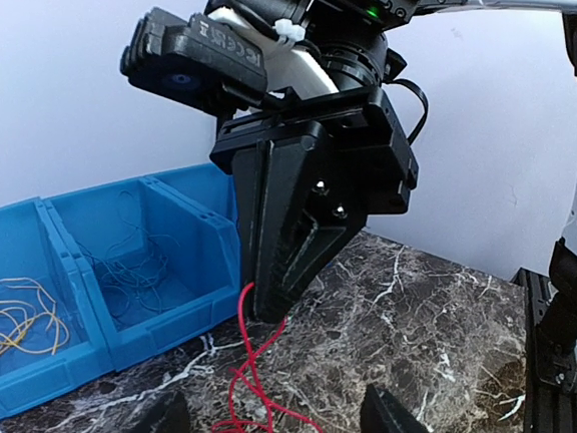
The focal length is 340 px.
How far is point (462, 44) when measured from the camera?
1.652 feet

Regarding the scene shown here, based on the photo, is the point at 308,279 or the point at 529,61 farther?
the point at 529,61

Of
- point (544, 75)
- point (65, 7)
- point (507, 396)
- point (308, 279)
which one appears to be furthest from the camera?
point (544, 75)

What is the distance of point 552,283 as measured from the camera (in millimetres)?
339

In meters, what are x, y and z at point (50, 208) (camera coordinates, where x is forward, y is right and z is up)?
(0.337, -0.279, 0.011)

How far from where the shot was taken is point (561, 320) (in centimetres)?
33.2

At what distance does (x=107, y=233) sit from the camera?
17.21 inches

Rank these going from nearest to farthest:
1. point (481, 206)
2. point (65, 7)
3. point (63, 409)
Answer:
point (63, 409) → point (65, 7) → point (481, 206)

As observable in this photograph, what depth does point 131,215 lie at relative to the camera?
1.500 ft

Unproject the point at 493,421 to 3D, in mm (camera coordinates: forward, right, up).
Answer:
(259, 209, -201)

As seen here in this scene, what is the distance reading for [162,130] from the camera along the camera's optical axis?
2.240 feet

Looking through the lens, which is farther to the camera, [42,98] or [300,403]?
[42,98]

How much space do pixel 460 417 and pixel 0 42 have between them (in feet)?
2.472

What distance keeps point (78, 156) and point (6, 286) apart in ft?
0.915

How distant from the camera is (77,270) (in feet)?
0.785

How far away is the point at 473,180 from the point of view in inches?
22.50

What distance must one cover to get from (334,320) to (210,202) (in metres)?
0.285

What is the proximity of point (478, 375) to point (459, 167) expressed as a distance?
38.6 cm

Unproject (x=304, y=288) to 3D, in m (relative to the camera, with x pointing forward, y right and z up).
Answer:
(0.162, 0.008, -0.034)

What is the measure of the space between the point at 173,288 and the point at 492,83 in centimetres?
60.3

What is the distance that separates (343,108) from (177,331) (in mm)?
250

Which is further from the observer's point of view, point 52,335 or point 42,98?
point 42,98

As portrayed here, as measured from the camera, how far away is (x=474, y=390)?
0.981ft
